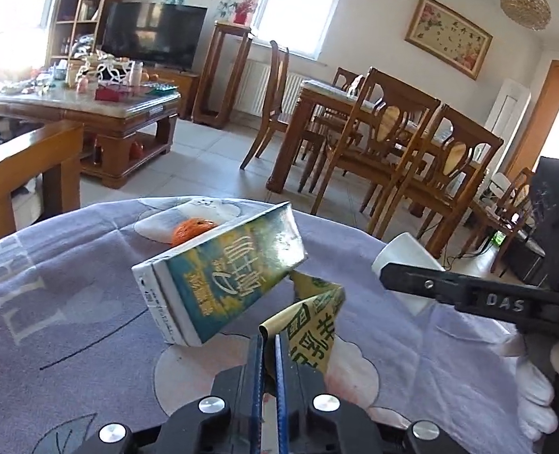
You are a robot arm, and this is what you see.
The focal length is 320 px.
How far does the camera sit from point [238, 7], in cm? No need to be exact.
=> 263 cm.
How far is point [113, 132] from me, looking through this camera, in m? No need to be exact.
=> 1.44 m.
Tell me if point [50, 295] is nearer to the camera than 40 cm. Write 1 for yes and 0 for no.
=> 1
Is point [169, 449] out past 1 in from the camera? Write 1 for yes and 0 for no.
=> 1
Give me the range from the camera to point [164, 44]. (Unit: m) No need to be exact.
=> 2.87 m.
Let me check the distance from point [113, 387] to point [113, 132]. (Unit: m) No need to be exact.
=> 1.63 m.
